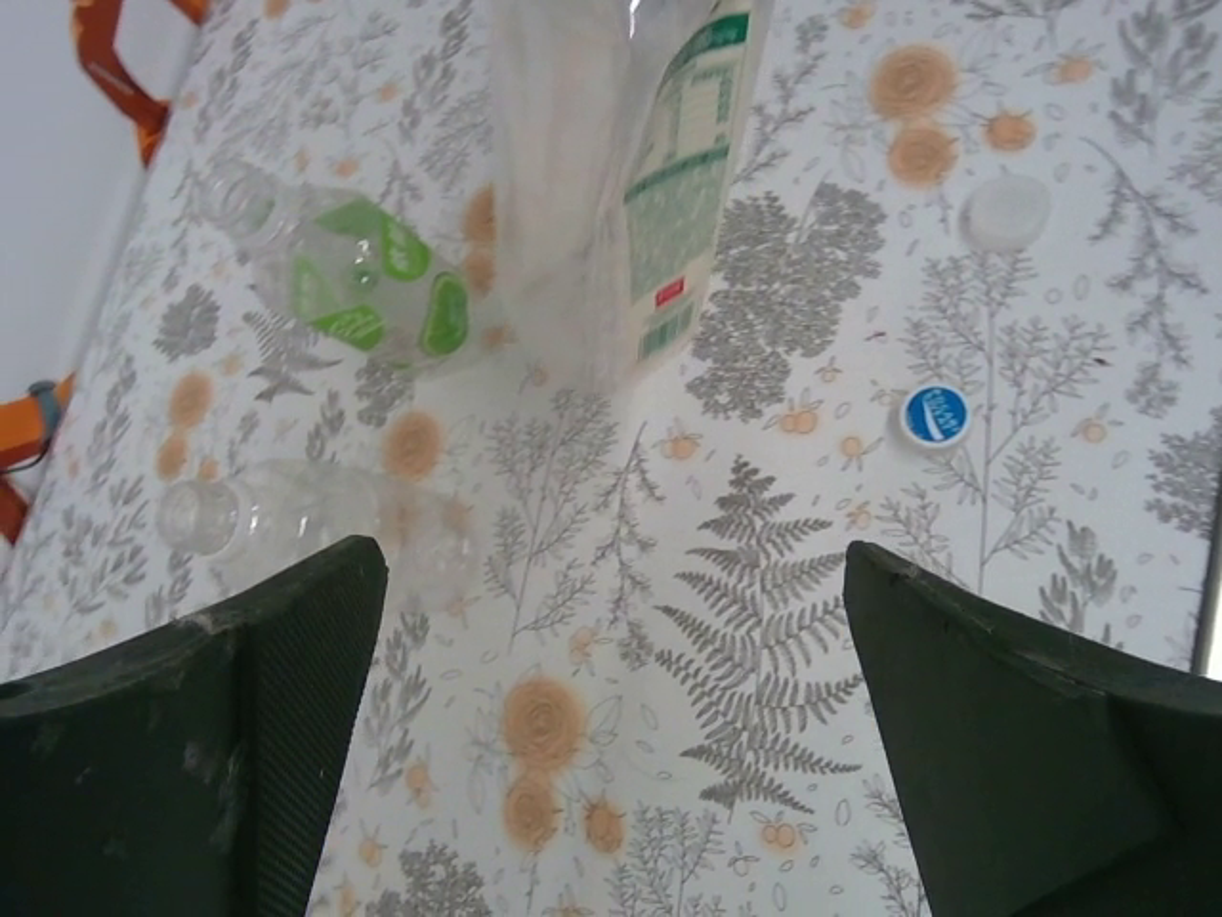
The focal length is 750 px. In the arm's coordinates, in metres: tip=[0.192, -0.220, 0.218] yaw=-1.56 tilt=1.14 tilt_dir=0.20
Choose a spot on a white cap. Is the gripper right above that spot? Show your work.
White cap: pixel (1003, 213)
Spot straight below the gripper: (792, 600)
Gap right in the image ≈ 0.104 m
Gap up in the image ≈ 0.170 m
Image right, in the arm's axes = (cos(yaw), sin(yaw)) = (cos(-1.56), sin(-1.56)) = (0.011, -1.000)
Image up, in the arm's axes = (-sin(yaw), cos(yaw)) = (1.000, 0.011)
Move = gap right × image right + gap up × image up = 0.104 × (0.011, -1.000) + 0.170 × (1.000, 0.011) = (0.171, -0.102) m
New position = tip + move = (0.192, -0.220) + (0.171, -0.102) = (0.363, -0.322) m
Distance to move = √(0.171² + (-0.102)²) = 0.199 m
Lined up (within 0.02 m)? 0.199 ≥ 0.02, so no
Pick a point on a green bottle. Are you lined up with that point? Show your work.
Green bottle: pixel (363, 285)
Spot straight below the gripper: (792, 600)
Gap right in the image ≈ -0.169 m
Gap up in the image ≈ 0.139 m
Image right, in the arm's axes = (cos(yaw), sin(yaw)) = (cos(-1.56), sin(-1.56)) = (0.011, -1.000)
Image up, in the arm's axes = (-sin(yaw), cos(yaw)) = (1.000, 0.011)
Move = gap right × image right + gap up × image up = -0.169 × (0.011, -1.000) + 0.139 × (1.000, 0.011) = (0.137, 0.171) m
New position = tip + move = (0.192, -0.220) + (0.137, 0.171) = (0.329, -0.049) m
Distance to move = √(0.137² + 0.171²) = 0.219 m
Lined up (within 0.02 m)? 0.219 ≥ 0.02, so no
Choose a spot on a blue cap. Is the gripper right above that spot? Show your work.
Blue cap: pixel (934, 413)
Spot straight below the gripper: (792, 600)
Gap right in the image ≈ 0.066 m
Gap up in the image ≈ 0.076 m
Image right, in the arm's axes = (cos(yaw), sin(yaw)) = (cos(-1.56), sin(-1.56)) = (0.011, -1.000)
Image up, in the arm's axes = (-sin(yaw), cos(yaw)) = (1.000, 0.011)
Move = gap right × image right + gap up × image up = 0.066 × (0.011, -1.000) + 0.076 × (1.000, 0.011) = (0.077, -0.065) m
New position = tip + move = (0.192, -0.220) + (0.077, -0.065) = (0.269, -0.285) m
Distance to move = √(0.077² + (-0.065)²) = 0.101 m
Lined up (within 0.02 m)? 0.101 ≥ 0.02, so no
